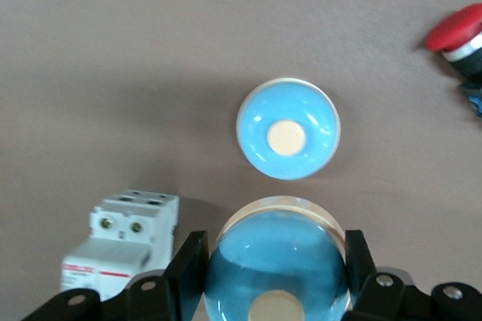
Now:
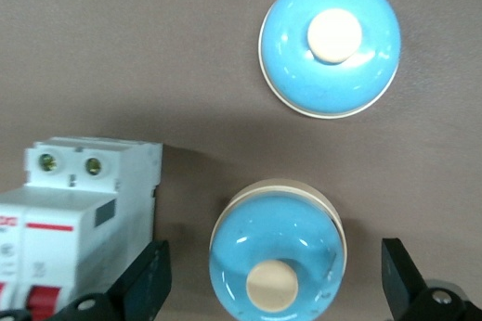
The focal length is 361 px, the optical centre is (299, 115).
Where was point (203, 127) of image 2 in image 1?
[204, 183]
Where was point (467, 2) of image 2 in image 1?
[391, 90]
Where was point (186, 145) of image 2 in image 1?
[192, 195]
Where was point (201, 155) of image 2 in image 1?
[204, 202]
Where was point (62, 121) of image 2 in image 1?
[103, 180]
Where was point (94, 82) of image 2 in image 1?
[124, 152]
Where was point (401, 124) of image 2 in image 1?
[345, 178]
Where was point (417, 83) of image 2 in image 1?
[356, 149]
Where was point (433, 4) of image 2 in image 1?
[366, 92]
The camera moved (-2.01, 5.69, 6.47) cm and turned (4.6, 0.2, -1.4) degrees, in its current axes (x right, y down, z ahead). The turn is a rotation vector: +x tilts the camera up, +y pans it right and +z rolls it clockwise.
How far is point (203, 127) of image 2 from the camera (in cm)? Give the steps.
Same point in image 1: (204, 183)
Lens distortion: small
With the camera's turn undone = (204, 183) rotated by (-4.6, -0.2, 1.4) degrees = (199, 211)
Disparity in y = 211 - 127 = 84 px
Pixels from centre = 211 - 115 = 96 px
Depth = (focal length * move down - pixels from centre * move ahead) / disparity = (361 * 5.69 - 96 * 6.47) / 84 = (2054.09 - 621.12) / 84 = 1432.97 / 84 = 17.1 cm
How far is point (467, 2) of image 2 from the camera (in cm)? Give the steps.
Same point in image 1: (391, 90)
Lens distortion: small
With the camera's turn undone = (391, 90) rotated by (-4.6, -0.2, 1.4) degrees = (390, 121)
Disparity in y = 121 - 2 = 119 px
Pixels from centre = 121 - 115 = 6 px
Depth = (focal length * move down - pixels from centre * move ahead) / disparity = (361 * 5.69 - 6 * 6.47) / 119 = (2054.09 - 38.82) / 119 = 2015.27 / 119 = 16.9 cm
